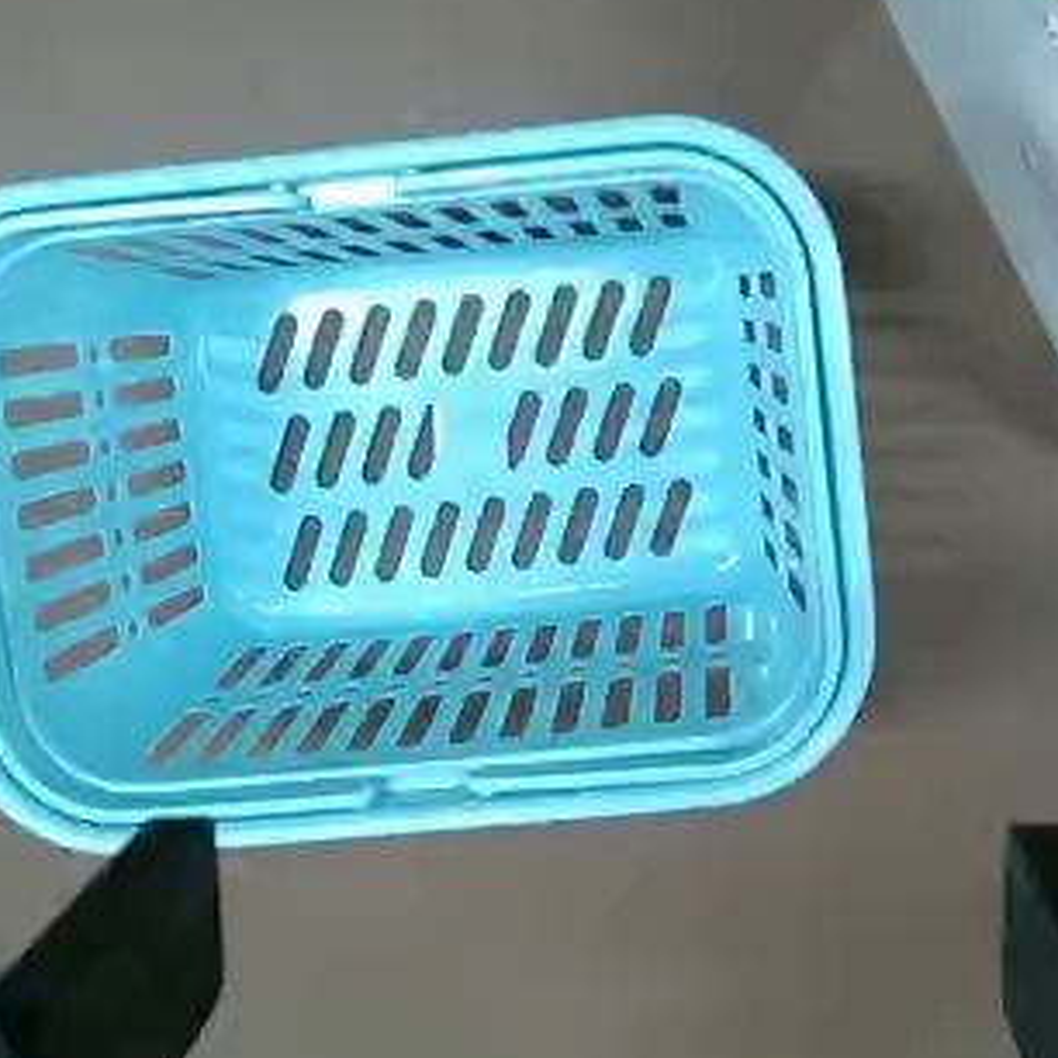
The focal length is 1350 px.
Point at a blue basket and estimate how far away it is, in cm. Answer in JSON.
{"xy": [402, 485], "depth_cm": 63.0}
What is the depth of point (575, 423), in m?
0.626
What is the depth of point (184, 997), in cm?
13.3
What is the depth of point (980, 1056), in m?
0.651
